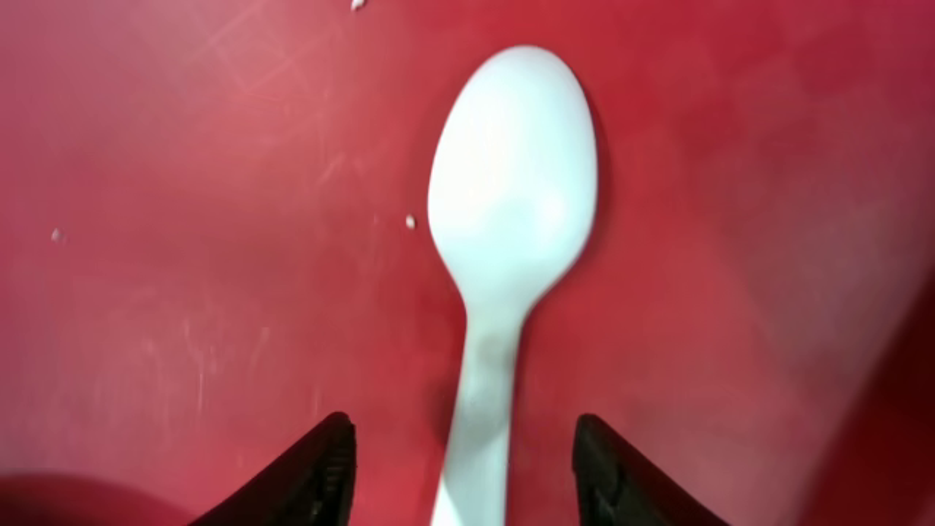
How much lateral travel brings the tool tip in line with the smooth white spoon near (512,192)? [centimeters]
About 1.0 cm right.
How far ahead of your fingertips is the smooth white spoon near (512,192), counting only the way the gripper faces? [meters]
0.023 m.
